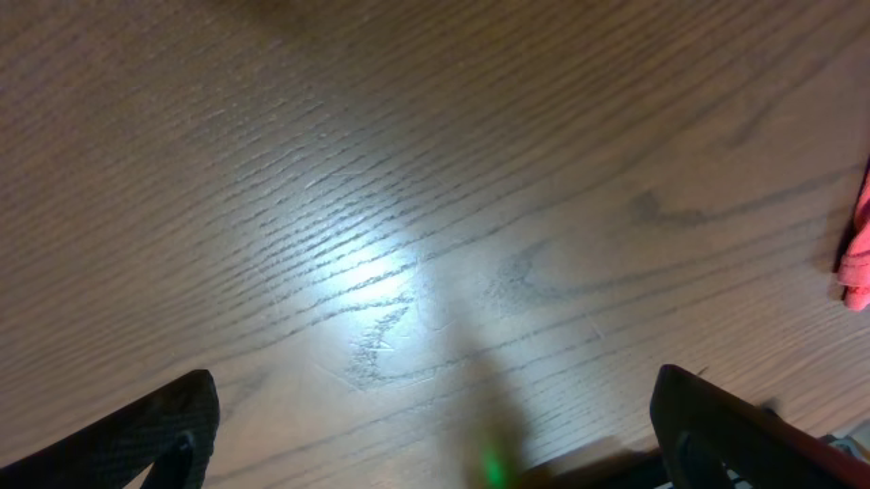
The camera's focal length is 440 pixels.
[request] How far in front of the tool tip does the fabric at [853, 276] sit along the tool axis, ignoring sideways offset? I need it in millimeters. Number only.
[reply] 145
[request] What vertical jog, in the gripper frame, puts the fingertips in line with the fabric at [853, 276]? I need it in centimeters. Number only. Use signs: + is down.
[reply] 4.8
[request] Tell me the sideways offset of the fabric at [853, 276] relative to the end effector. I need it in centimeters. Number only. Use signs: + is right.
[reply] 23.5
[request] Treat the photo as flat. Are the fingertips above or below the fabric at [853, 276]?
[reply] below
